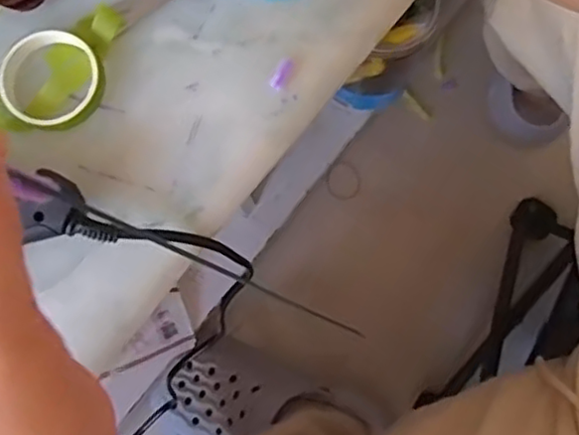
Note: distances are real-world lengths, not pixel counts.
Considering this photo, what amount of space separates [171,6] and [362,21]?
0.102 meters

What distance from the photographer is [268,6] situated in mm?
328

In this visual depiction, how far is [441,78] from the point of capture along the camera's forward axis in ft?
2.572

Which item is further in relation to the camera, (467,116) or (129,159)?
(467,116)

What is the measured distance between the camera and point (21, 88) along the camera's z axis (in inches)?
12.94

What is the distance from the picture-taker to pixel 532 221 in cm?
74.2

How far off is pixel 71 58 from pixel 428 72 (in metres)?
0.554

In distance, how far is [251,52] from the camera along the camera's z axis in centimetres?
32.8

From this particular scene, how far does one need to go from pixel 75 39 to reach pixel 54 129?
0.155ft

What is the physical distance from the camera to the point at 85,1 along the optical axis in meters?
0.333

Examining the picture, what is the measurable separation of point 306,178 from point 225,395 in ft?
0.761

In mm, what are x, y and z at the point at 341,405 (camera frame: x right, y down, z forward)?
(54, 192, 687)

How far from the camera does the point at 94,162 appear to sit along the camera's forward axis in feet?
1.059

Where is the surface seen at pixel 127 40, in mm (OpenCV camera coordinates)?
(-85, -93, 330)

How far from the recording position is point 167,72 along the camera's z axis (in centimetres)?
32.9

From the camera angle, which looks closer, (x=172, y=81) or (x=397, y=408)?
(x=172, y=81)

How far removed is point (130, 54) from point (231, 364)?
42.0cm

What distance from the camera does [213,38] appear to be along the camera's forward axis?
0.328m

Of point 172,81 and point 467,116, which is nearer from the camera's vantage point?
point 172,81

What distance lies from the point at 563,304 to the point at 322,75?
14.65 inches

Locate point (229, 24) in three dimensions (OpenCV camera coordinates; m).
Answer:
(-0.031, -0.102, 0.328)
